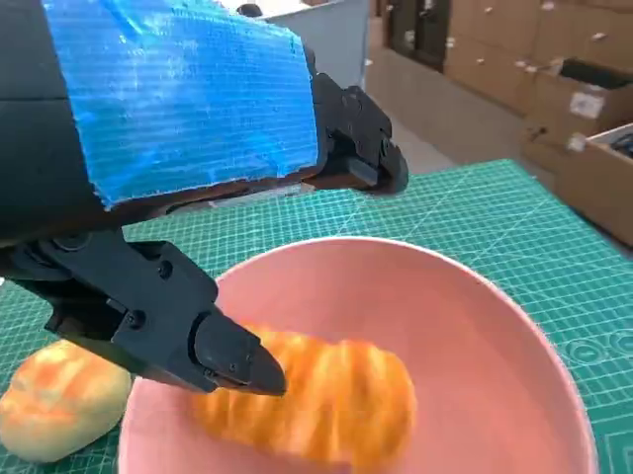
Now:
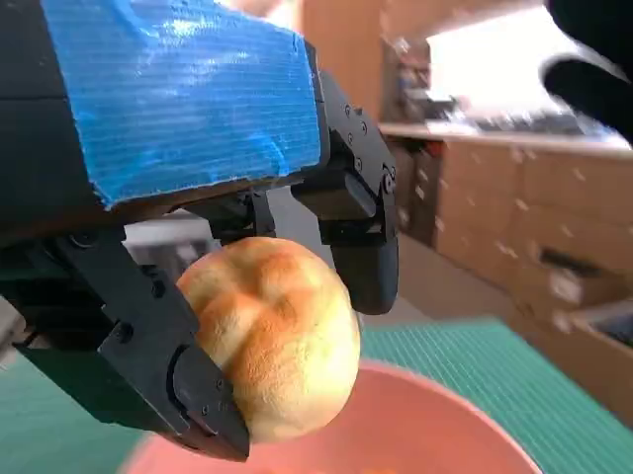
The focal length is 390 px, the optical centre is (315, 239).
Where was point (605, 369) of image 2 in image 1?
[614, 186]
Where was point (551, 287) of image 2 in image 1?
[569, 106]
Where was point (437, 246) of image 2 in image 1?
[448, 69]
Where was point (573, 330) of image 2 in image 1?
[585, 147]
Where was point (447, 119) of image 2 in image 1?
out of view
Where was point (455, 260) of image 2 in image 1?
[467, 84]
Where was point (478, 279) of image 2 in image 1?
[491, 104]
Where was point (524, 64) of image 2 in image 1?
out of view
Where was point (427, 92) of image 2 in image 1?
out of view
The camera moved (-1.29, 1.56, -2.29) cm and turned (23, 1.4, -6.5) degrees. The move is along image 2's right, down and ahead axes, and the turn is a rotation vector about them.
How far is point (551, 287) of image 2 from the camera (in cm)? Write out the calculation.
Same point in image 1: (569, 106)
Lens distortion: small
With the camera's turn undone = (569, 106) rotated by (-23, -1.4, 6.5) degrees = (550, 295)
Parallax in y = 295 − 287 = 8 px, too small to triangulate
Estimated depth ≈ 155.0 cm
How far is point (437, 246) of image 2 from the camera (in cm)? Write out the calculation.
Same point in image 1: (448, 69)
Lens distortion: small
With the camera's turn undone = (448, 69) rotated by (-23, -1.4, 6.5) degrees = (436, 249)
Parallax in y = 249 − 246 = 3 px, too small to triangulate
Estimated depth ≈ 265.1 cm
